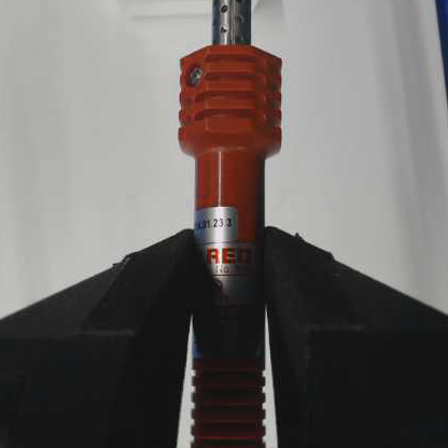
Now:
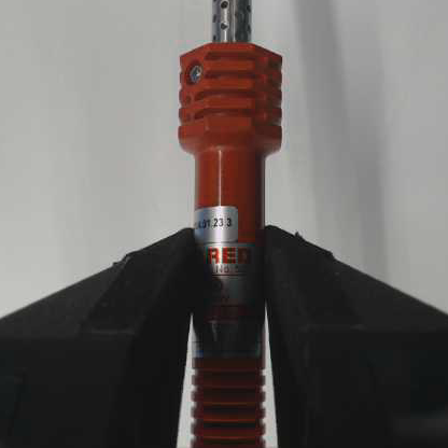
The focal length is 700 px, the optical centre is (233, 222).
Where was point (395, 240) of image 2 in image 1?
[324, 228]
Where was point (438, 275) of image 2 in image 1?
[359, 254]
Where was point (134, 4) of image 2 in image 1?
[122, 58]
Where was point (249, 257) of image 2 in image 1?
moved
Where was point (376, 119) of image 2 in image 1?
[304, 137]
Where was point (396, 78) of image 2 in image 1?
[318, 107]
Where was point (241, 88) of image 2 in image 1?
moved
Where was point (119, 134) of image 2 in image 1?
[111, 152]
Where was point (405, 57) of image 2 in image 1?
[323, 92]
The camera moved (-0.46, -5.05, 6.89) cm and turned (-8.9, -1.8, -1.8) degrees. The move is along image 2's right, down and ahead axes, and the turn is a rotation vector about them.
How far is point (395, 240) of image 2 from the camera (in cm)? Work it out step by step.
In image 1: (324, 228)
Lens distortion: small
Corrected for the turn = (324, 228) rotated by (8.9, 1.8, 1.8) degrees = (349, 122)
Shift in y = 122 − 240 = -118 px
Pixels from centre = 122 − 222 = -100 px
Depth = (focal length × move down − pixels from centre × move ahead) / shift = (700 × (-5.05) − (-100) × 6.89) / (-118) = (-3535 − (-689)) / (-118) = -2846 / (-118) = 24.1 cm
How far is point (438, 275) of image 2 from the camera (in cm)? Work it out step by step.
In image 1: (359, 254)
Lens distortion: small
Corrected for the turn = (359, 254) rotated by (8.9, 1.8, 1.8) degrees = (383, 149)
Shift in y = 149 − 275 = -126 px
Pixels from centre = 149 − 222 = -73 px
Depth = (focal length × move down − pixels from centre × move ahead) / shift = (700 × (-5.05) − (-73) × 6.89) / (-126) = (-3535 − (-502.97)) / (-126) = -3032.03 / (-126) = 24.1 cm
